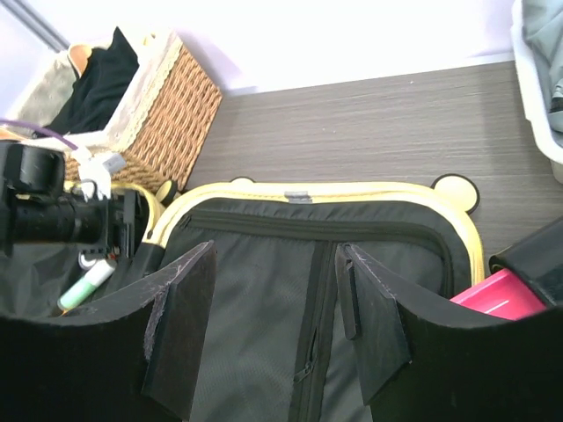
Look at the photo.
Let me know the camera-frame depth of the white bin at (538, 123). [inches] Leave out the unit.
13.2
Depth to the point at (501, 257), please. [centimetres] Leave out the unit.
23.4
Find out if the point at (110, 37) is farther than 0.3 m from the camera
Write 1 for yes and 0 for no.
1
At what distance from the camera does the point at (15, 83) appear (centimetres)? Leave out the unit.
69.5
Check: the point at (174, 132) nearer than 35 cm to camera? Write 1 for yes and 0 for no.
0
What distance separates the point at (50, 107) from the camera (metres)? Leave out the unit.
0.742
